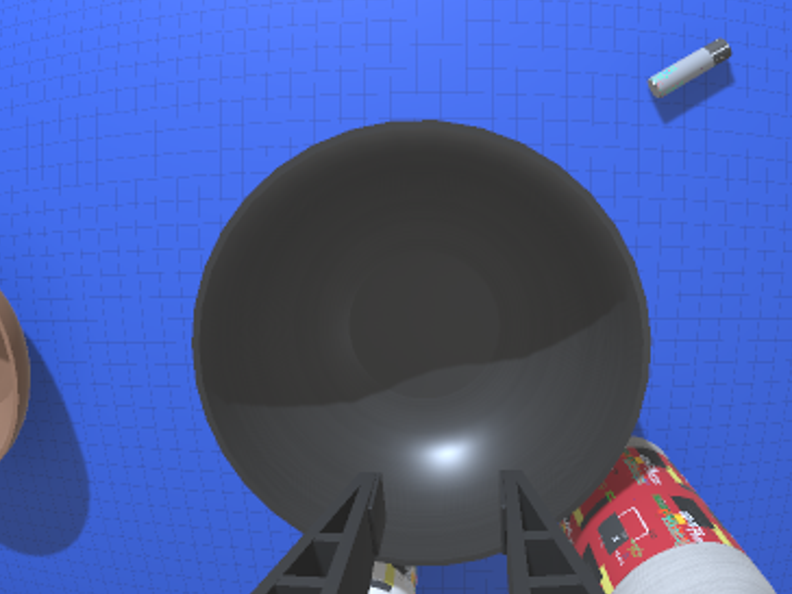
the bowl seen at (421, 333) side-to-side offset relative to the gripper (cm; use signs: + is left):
+1.7
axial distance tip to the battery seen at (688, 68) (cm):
16.5
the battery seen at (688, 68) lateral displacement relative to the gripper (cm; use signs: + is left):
-10.4
